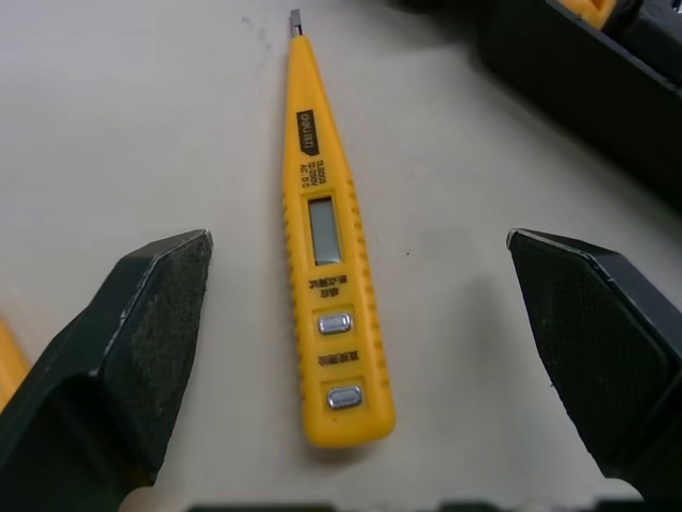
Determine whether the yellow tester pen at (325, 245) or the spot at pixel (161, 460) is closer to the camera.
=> the spot at pixel (161, 460)
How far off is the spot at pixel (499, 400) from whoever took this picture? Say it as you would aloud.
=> ninety-five millimetres
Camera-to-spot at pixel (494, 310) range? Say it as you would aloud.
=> one hundred four millimetres
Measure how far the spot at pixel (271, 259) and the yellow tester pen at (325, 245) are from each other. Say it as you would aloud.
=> fifteen millimetres
